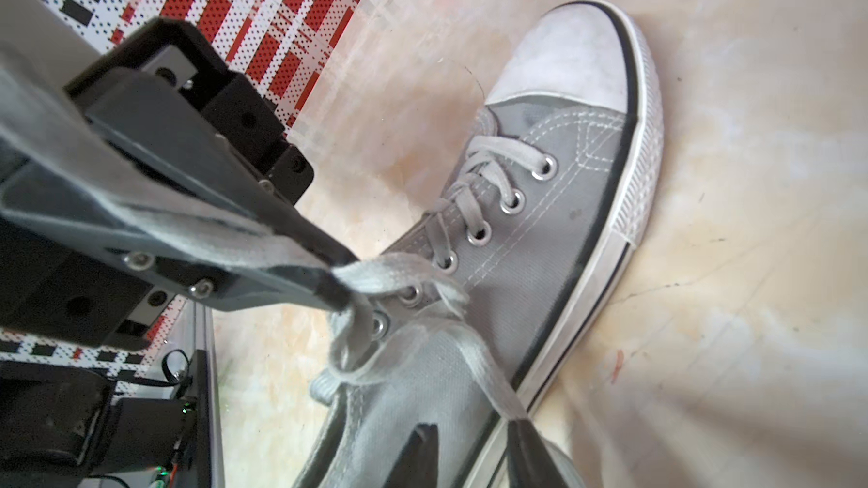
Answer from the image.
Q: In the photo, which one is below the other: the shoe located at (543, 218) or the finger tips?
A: the finger tips
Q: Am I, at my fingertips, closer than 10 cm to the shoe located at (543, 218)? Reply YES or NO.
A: YES
